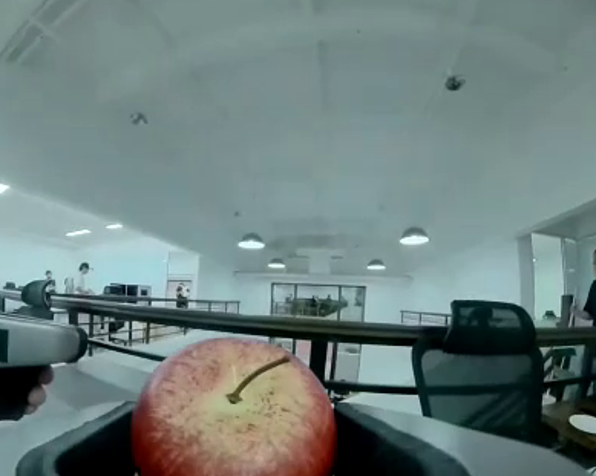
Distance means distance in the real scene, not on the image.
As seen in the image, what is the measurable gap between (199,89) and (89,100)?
4.454 ft

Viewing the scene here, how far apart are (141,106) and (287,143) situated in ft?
6.93

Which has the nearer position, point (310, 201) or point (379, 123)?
point (379, 123)

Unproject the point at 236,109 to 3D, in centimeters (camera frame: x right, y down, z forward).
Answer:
(-72.8, -174.1, 293.4)

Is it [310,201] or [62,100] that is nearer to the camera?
[62,100]

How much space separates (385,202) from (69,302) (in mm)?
5261

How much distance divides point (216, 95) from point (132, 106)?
111.2cm

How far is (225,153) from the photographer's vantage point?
367.7cm

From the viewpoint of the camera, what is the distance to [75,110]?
1.86 metres

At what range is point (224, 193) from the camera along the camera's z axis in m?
4.70

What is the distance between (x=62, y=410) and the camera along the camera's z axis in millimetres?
285

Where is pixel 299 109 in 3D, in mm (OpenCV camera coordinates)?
(78, -1703, 3043)

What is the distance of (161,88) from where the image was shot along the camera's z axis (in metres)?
2.34

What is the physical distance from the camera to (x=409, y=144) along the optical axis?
140.50 inches

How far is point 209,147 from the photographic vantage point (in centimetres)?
350.4

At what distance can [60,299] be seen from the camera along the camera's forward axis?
91.0 cm

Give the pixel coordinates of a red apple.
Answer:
(232, 433)

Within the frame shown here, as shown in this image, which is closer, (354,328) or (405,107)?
(354,328)
